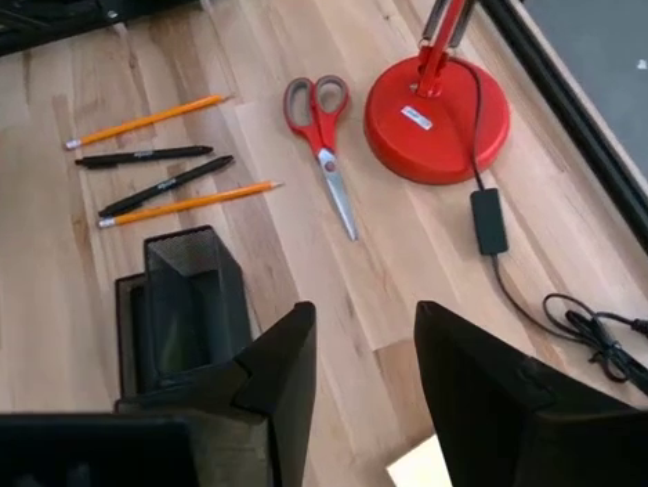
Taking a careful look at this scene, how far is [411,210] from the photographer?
44.2 cm

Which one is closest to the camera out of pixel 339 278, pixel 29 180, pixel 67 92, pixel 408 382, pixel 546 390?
pixel 546 390

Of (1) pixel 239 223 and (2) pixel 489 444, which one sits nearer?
(2) pixel 489 444

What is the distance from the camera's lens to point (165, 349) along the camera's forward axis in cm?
33.6

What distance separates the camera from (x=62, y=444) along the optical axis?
34 millimetres

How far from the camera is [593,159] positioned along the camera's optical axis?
44.6 centimetres

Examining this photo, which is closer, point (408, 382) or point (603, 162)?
point (408, 382)

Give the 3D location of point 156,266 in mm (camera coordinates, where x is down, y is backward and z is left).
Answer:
(17, -345, 128)

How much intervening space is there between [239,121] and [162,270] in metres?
0.207

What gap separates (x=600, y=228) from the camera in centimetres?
42.6

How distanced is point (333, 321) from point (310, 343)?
1.070 ft

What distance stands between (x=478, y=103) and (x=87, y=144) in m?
0.411

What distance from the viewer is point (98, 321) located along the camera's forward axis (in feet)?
1.357

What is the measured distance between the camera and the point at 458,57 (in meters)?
0.468

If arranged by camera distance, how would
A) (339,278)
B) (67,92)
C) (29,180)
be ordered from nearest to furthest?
(339,278) → (29,180) → (67,92)

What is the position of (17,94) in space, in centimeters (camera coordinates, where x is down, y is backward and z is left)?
(-17.0, -51.2, 35.1)

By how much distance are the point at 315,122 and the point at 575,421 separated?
44.8 centimetres

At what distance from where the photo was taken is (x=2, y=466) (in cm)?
3.5

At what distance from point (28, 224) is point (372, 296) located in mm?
351

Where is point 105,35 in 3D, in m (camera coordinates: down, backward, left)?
(-0.251, -0.540, 0.264)

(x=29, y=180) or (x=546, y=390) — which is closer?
(x=546, y=390)

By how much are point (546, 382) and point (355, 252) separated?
36.3 centimetres

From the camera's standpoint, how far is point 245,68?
51.3cm
